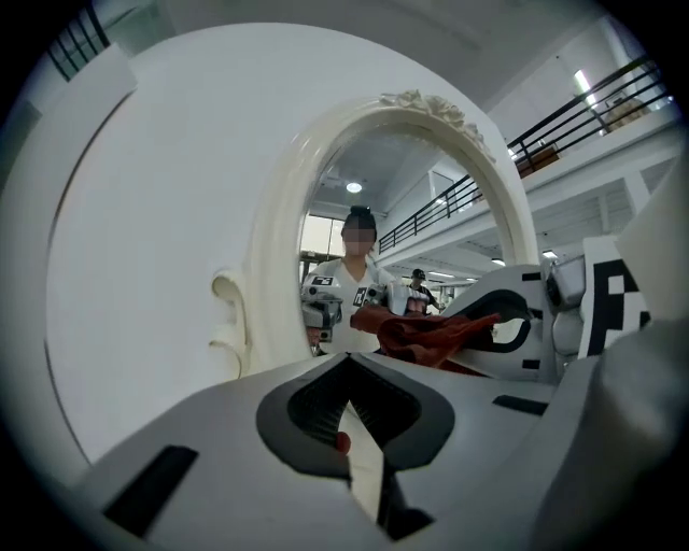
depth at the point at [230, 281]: 135 millimeters
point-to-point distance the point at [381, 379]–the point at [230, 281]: 148 millimeters
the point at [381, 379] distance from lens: 71 millimeters
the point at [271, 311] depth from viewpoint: 142 millimeters
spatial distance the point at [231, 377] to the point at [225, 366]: 13 millimeters
